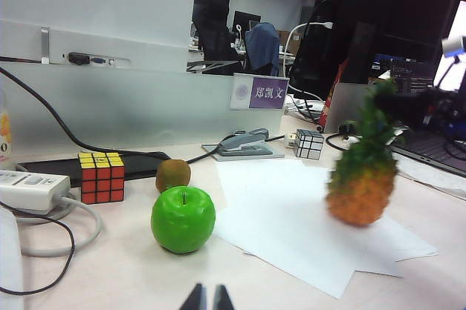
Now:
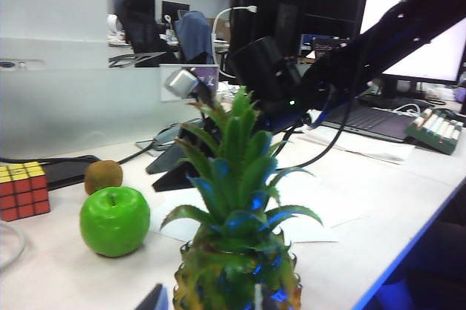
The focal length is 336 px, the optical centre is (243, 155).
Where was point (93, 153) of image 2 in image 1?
[163, 151]
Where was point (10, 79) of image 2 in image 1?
[100, 74]
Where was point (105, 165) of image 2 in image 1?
[177, 164]
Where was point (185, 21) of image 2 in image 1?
[255, 32]
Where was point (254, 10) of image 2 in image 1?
[330, 26]
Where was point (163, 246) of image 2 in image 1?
[222, 251]
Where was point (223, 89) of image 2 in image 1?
[288, 101]
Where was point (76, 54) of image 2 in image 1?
[159, 57]
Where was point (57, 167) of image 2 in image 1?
[129, 160]
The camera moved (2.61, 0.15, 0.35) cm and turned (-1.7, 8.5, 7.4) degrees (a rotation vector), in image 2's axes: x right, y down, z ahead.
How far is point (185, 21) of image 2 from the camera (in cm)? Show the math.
Same point in image 1: (255, 32)
Lens distortion: small
Without the rotation = (255, 32) rotated by (1.7, -8.5, -7.4) degrees = (188, 22)
Shift in x = 188 - 185 = 3 px, too small to triangulate
Estimated depth ≈ 332.8 cm
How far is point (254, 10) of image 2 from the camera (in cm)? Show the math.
Same point in image 1: (330, 26)
Lens distortion: small
Without the rotation = (330, 26) rotated by (1.7, -8.5, -7.4) degrees = (262, 11)
Shift in x = 262 - 254 = 8 px, too small to triangulate
Estimated depth ≈ 111.8 cm
